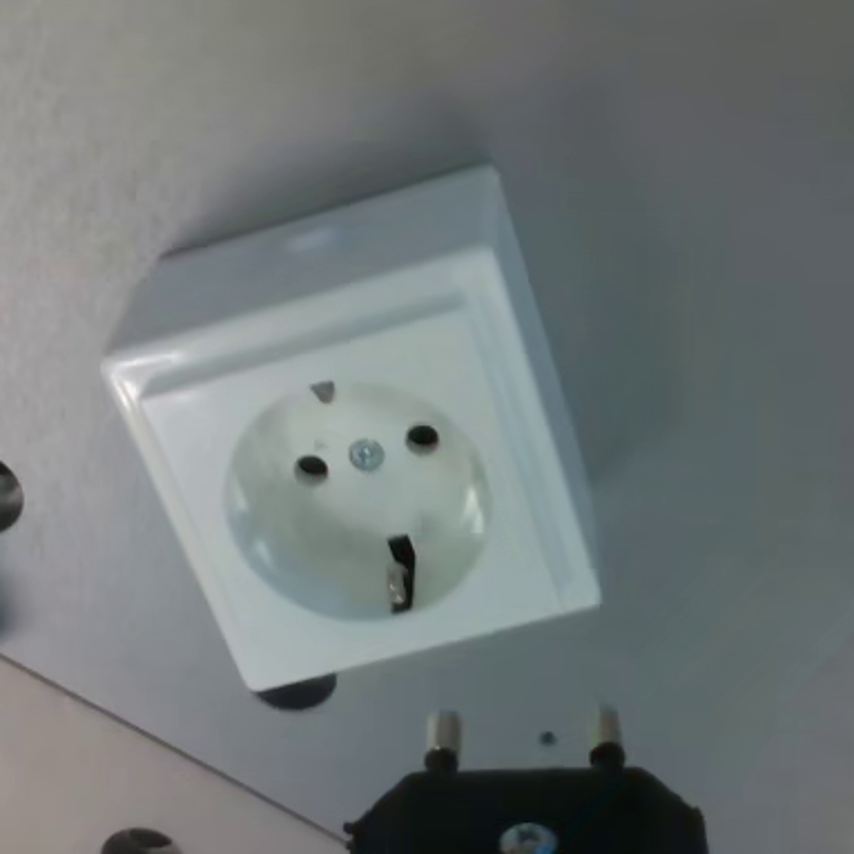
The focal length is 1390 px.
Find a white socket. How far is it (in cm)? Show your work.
Location: (337, 389)
Edge pixels: (287, 226), (410, 652)
Span in pixels = √((410 - 287)² + (652 - 226)²) = 443 px
Physical span ≈ 7.2 cm
Depth = focal length · physical span / span in pixels = 1390 · 7.2 / 443 = 22.6 cm
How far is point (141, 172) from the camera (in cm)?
23.1
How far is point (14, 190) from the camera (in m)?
0.232
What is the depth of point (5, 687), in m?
0.276
